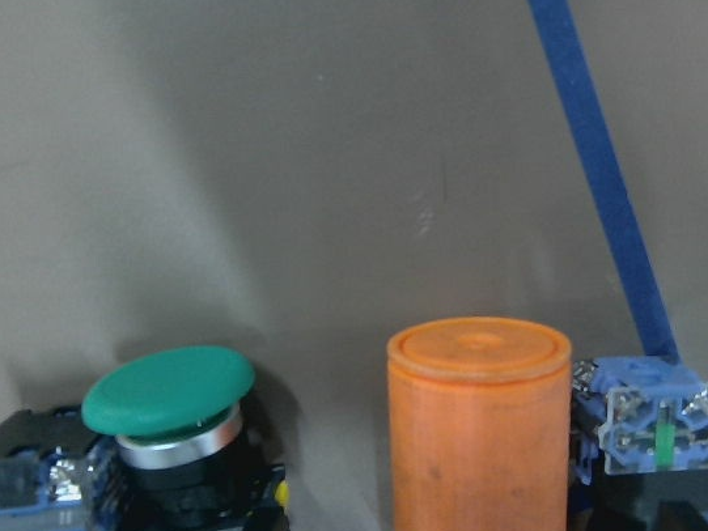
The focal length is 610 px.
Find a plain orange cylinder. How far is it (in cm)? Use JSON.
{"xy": [478, 383], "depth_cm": 13.5}
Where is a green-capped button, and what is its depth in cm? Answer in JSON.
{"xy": [168, 390], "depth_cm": 14.7}
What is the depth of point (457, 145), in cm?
16.5
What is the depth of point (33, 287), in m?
0.158
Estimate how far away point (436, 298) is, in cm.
17.3
